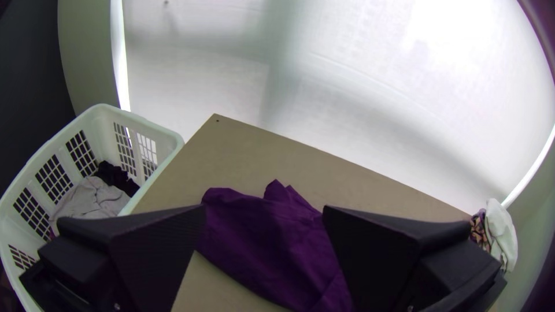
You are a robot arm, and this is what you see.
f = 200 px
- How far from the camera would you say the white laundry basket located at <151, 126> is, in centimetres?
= 42.7
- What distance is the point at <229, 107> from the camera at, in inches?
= 21.3
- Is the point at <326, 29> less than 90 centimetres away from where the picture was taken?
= Yes
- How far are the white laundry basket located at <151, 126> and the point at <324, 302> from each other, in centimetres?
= 49.3
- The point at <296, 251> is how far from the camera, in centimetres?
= 24.1
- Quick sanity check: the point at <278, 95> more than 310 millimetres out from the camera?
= Yes
